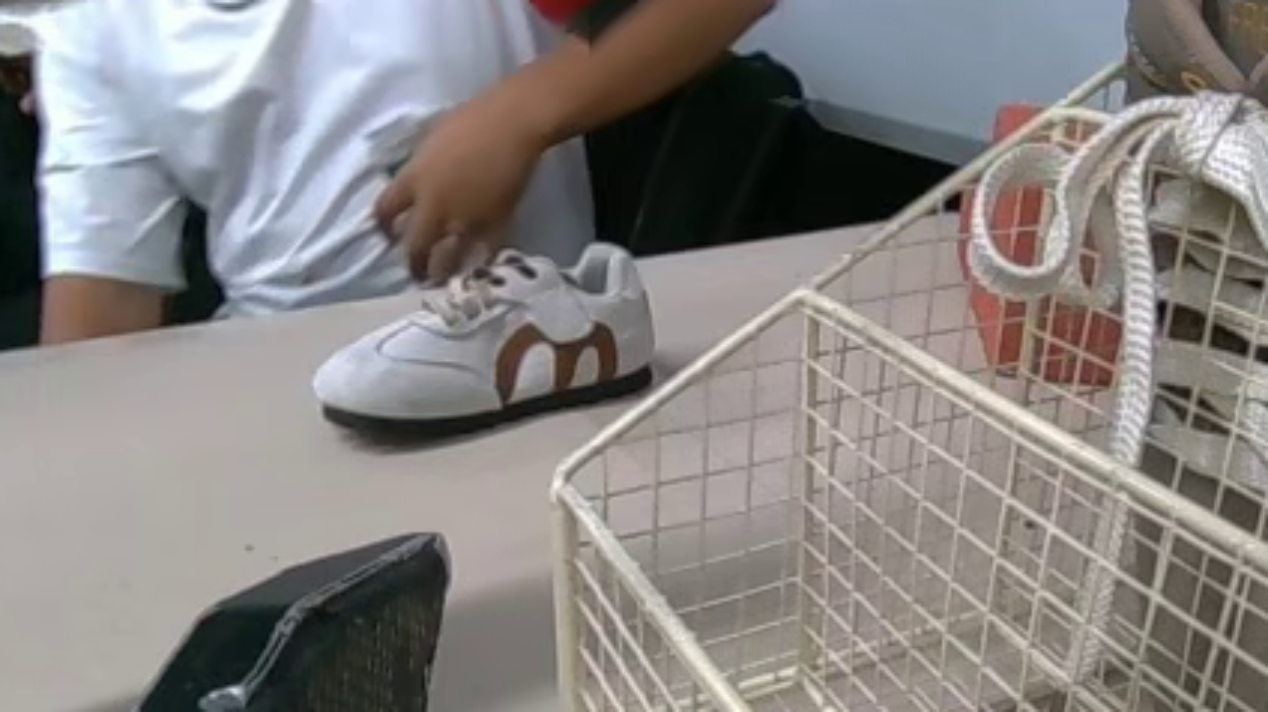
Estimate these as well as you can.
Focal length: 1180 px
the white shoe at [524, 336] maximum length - 14.7 cm
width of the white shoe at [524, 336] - 6.7 cm
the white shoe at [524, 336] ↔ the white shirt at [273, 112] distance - 47.3 cm
